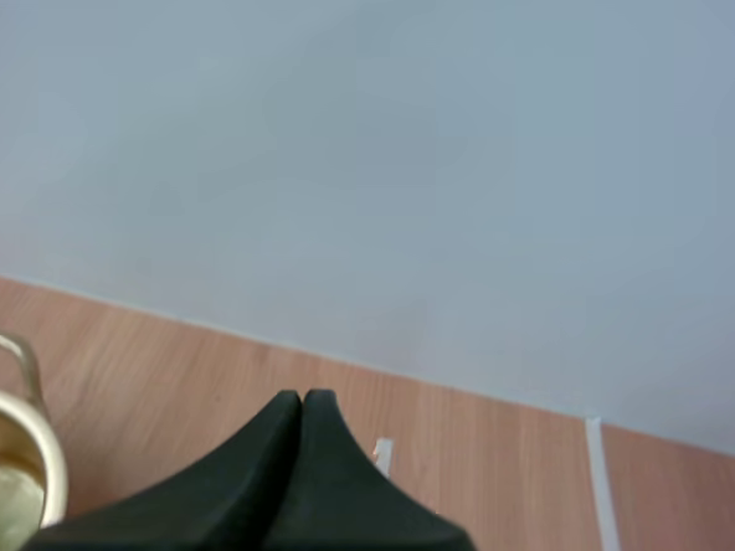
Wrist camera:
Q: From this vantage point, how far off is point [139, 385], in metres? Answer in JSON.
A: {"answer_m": 0.363}
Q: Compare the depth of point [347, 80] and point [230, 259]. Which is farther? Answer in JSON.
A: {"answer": "point [230, 259]"}
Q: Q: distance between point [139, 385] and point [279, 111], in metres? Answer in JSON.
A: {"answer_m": 0.240}
